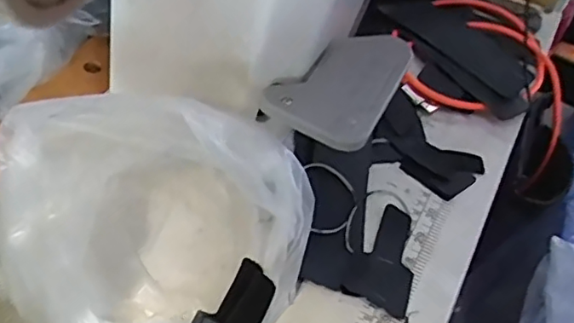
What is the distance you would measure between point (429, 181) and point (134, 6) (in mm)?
248

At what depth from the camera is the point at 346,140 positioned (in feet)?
1.141

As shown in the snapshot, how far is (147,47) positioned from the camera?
1.207ft

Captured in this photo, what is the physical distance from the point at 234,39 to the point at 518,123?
0.872 ft

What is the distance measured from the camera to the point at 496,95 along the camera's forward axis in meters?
0.507

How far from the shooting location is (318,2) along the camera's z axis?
12.59 inches

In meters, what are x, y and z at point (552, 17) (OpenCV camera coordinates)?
(0.260, -0.140, 0.604)

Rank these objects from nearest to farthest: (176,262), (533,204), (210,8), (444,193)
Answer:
1. (210,8)
2. (176,262)
3. (444,193)
4. (533,204)

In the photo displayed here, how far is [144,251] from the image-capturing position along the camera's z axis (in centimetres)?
36.9

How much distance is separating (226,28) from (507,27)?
12.94 inches

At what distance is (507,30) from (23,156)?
0.442 metres

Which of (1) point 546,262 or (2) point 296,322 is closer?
(2) point 296,322

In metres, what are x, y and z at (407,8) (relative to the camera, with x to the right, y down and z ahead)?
(0.111, -0.141, 0.561)

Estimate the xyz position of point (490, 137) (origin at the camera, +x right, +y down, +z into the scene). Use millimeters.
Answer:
(165, -18, 488)

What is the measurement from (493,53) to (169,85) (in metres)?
0.302

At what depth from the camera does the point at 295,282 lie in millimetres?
375

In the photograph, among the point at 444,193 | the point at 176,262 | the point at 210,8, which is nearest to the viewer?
the point at 210,8

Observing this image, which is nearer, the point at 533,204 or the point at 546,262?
the point at 533,204

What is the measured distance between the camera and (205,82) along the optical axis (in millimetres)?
376

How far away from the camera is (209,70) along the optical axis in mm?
368

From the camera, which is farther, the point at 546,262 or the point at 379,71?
the point at 546,262

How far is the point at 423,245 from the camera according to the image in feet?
1.363

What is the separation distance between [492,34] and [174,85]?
0.313m
